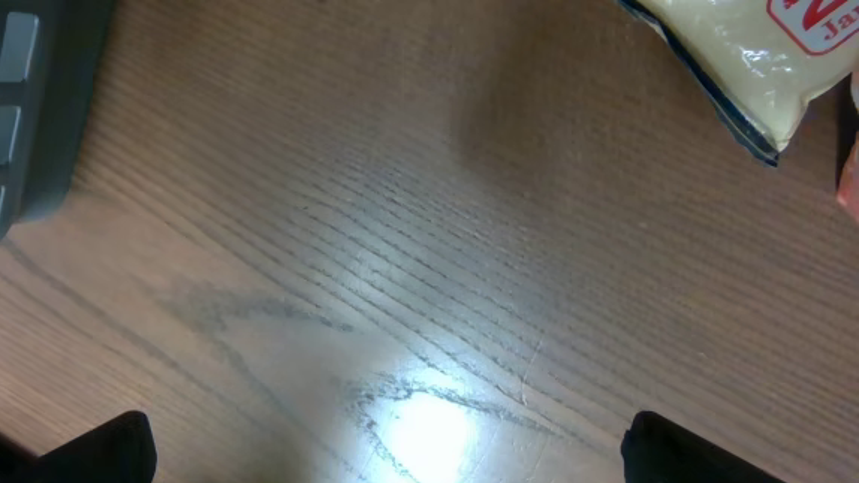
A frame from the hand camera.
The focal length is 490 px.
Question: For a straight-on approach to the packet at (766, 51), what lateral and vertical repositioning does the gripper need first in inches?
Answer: 4.1 inches right and 2.7 inches up, roughly.

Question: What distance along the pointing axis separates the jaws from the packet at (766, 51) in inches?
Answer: 2.9 inches from the fingertips.

